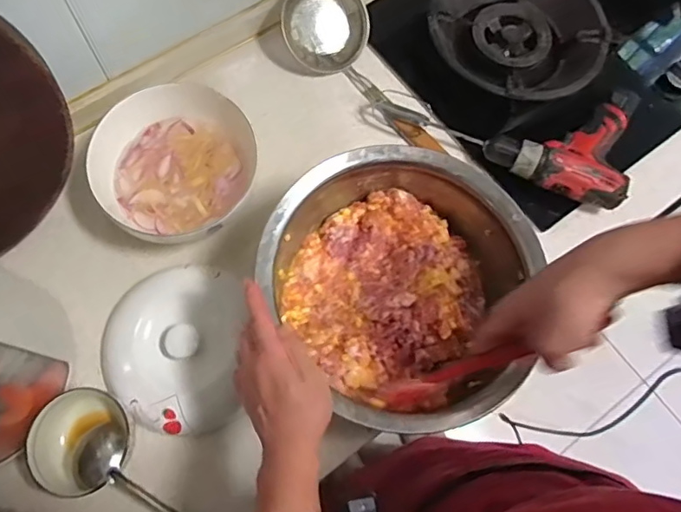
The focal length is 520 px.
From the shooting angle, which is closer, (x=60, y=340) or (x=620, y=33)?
(x=60, y=340)

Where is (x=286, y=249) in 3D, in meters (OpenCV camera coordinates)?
(-0.064, -0.009, 0.609)

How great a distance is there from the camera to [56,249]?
0.652m

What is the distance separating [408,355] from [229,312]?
0.721ft

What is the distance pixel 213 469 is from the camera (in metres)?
0.593

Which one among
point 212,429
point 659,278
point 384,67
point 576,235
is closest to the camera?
point 659,278

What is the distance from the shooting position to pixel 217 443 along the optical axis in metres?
0.601

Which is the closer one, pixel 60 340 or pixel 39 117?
pixel 39 117

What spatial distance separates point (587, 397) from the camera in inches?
46.97

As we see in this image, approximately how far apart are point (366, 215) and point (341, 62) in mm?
281

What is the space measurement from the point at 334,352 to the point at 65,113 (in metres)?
0.389

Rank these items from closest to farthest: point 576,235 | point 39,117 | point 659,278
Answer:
point 659,278, point 39,117, point 576,235

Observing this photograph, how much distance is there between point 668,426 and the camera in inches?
47.79

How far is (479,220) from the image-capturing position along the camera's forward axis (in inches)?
23.69

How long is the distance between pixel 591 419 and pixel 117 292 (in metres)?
1.036

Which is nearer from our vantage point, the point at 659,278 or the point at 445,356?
the point at 659,278

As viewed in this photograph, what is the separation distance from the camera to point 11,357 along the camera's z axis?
499mm

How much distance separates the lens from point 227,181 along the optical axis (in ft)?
2.181

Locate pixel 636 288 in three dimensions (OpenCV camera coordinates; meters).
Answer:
(0.195, 0.020, 0.360)

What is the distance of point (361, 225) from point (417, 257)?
3.04 inches

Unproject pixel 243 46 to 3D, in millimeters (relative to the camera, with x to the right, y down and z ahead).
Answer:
(-147, -319, 767)

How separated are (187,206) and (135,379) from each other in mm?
217

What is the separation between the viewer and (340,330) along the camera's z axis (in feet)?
1.862
